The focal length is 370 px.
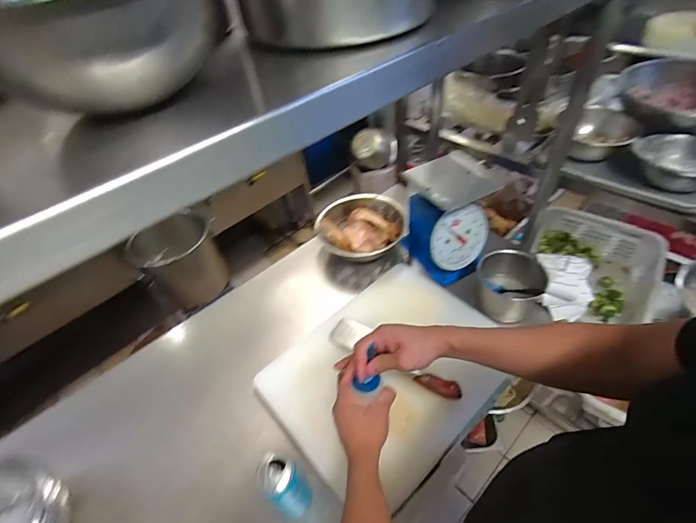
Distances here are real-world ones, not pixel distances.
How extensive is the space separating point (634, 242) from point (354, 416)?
1.096 m

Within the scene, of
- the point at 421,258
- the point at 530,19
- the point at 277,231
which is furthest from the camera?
the point at 277,231

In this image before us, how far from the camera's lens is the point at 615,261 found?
116.1 centimetres

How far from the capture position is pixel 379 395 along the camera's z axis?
1.834 feet

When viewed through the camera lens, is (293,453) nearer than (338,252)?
Yes

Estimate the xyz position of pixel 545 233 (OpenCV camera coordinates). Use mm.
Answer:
(646, -91, 1198)

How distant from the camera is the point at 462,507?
1.213 metres

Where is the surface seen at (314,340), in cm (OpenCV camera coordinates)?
(-7.3, 17.1, 79.3)

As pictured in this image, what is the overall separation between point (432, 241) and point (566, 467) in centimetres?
49.7

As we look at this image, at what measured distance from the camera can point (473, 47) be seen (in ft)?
1.051

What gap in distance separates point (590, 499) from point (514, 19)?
517 millimetres

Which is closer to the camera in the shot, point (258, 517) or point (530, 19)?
point (530, 19)

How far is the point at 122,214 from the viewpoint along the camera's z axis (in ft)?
0.654

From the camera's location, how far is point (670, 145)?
2.437 feet

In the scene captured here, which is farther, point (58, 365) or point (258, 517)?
point (58, 365)

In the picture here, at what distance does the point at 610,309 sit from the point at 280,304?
91.1 centimetres

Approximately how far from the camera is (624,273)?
1.112 meters

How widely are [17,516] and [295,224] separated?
175.7 centimetres

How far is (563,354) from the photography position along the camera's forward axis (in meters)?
0.460

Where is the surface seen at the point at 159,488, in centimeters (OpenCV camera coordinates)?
(-33.5, 40.3, 65.3)

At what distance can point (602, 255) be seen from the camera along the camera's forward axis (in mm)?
1167

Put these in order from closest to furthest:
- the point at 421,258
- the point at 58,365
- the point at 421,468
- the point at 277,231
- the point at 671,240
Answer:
the point at 421,468
the point at 421,258
the point at 671,240
the point at 58,365
the point at 277,231

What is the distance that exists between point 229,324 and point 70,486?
0.383 metres
